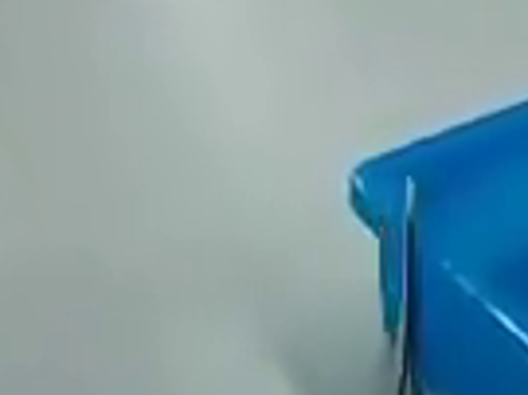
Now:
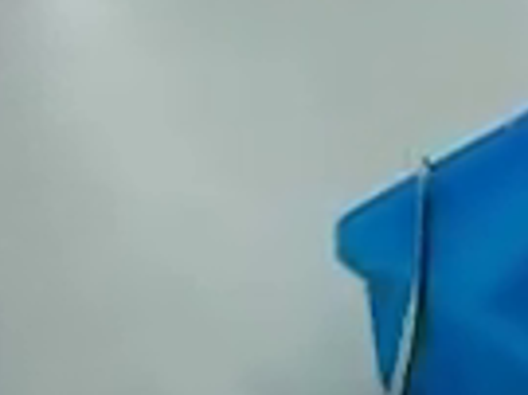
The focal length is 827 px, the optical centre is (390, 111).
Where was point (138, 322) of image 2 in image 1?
[174, 243]
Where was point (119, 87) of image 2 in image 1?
[200, 21]
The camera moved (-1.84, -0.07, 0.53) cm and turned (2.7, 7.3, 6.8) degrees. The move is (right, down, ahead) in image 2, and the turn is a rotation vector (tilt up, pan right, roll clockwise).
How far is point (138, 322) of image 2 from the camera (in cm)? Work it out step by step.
In image 1: (174, 243)
Lens distortion: too large to triangulate
Depth ≈ 24.1 cm
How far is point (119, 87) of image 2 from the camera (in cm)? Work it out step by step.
In image 1: (200, 21)
Lens distortion: too large to triangulate
Depth ≈ 38.9 cm
